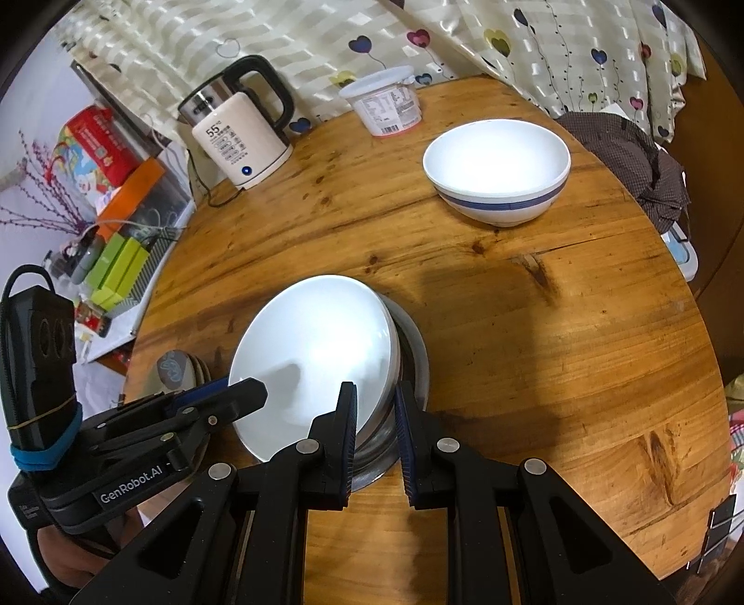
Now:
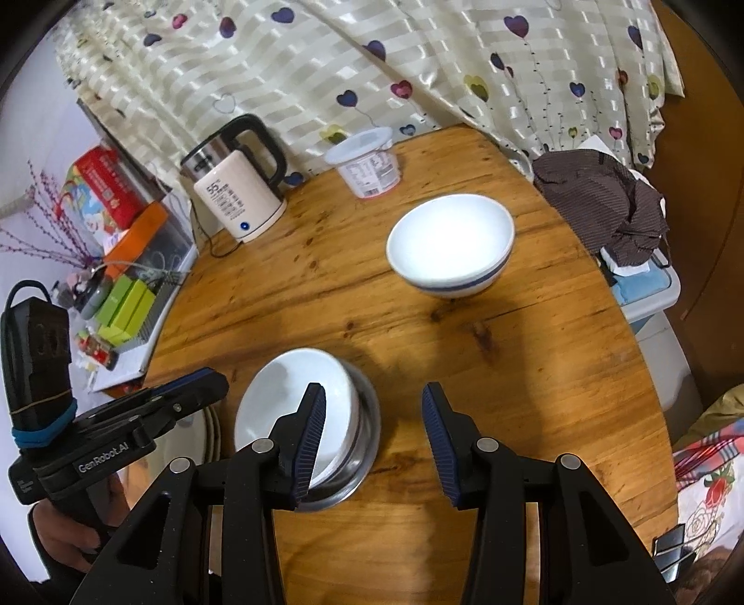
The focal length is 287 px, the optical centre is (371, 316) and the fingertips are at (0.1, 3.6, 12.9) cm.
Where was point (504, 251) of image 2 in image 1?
[562, 175]
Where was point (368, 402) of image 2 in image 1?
[411, 342]
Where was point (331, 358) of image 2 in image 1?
[360, 286]
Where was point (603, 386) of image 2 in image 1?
[666, 335]
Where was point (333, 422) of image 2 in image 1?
[368, 375]
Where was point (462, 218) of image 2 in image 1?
[506, 141]
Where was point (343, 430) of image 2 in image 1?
[378, 392]
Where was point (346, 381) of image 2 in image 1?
[384, 312]
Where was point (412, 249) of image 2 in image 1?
[452, 166]
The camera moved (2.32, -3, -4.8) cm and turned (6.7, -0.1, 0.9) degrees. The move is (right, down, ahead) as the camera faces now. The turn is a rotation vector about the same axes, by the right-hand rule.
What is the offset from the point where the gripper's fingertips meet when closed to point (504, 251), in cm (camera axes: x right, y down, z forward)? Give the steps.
Same point in image 1: (562, 175)
Lens distortion: too large to triangulate
Depth by eye ≈ 19.1 cm
Right of the camera ≈ 9.8 cm
Down from the camera ≈ -4.7 cm
Offset = (right, down, depth) − fingertips = (9.8, -4.7, 19.1) − (0.1, 3.6, 12.9) = (9.7, -8.3, 6.2) cm
Would the fingertips close on that exact spot? no
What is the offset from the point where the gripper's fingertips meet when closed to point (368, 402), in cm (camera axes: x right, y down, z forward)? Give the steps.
Same point in image 1: (411, 342)
Lens distortion: small
With the camera's turn undone = (411, 342) rotated by (-6.7, 0.1, -0.9) degrees = (413, 376)
Disparity in x = 413 − 368 = 45 px
Pixels from centre = 413 − 371 = 42 px
Depth = (focal length × move right − pixels from centre × move ahead) ÷ disparity = (287 × 2.32 − 42 × (-4.8)) ÷ 45 = (665.84 − (-201.6)) ÷ 45 = 867.44 ÷ 45 = 19.3 cm
Right of the camera ≈ -0.2 cm
Down from the camera ≈ 6.0 cm
Offset = (right, down, depth) − fingertips = (-0.2, 6.0, 19.3) − (0.1, 3.6, 12.9) = (-0.3, 2.4, 6.4) cm
Would the fingertips close on that exact spot? no
